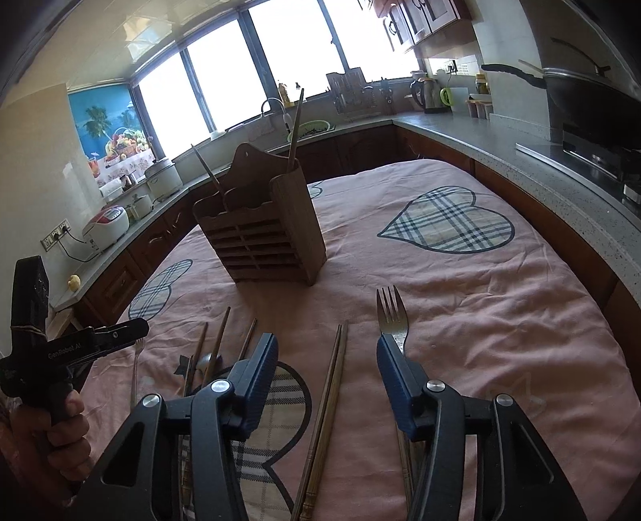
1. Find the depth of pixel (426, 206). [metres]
Its depth is about 0.375 m.
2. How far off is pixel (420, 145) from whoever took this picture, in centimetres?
I'd say 86.6 cm.
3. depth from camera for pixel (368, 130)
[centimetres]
Close to 124.7 cm.
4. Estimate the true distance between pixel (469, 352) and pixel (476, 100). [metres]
1.136 m
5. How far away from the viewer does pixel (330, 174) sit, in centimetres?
Estimated at 143.6 cm.
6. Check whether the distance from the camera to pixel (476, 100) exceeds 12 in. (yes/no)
Yes
